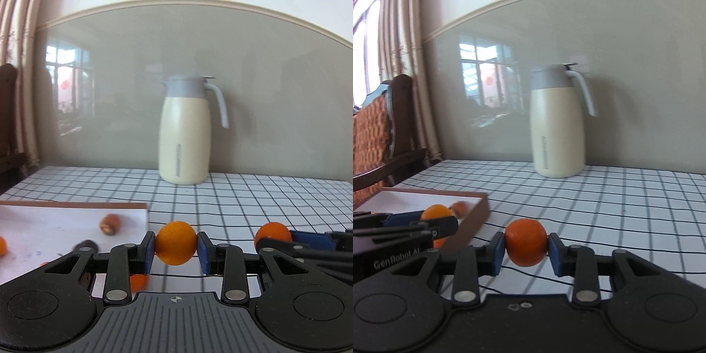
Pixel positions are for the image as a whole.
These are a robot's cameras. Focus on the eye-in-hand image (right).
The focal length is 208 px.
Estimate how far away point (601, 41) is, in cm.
42.9
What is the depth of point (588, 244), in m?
0.278
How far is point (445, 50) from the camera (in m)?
0.637
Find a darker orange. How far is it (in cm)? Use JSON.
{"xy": [526, 242], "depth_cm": 12.7}
